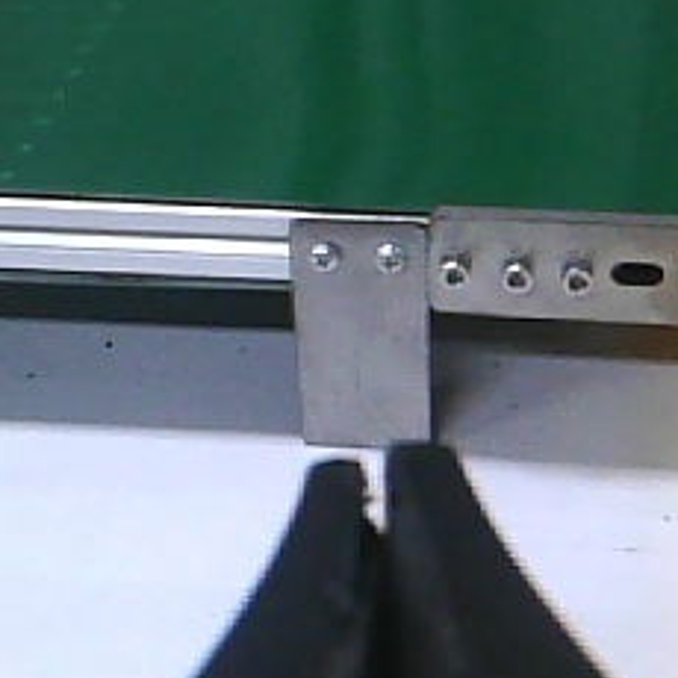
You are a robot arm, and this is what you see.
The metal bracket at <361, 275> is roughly 3 centimeters across.
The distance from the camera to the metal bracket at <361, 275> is 35 centimeters.
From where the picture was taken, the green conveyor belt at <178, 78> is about 40 centimeters away.
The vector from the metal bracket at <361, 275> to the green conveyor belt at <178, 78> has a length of 9 centimeters.
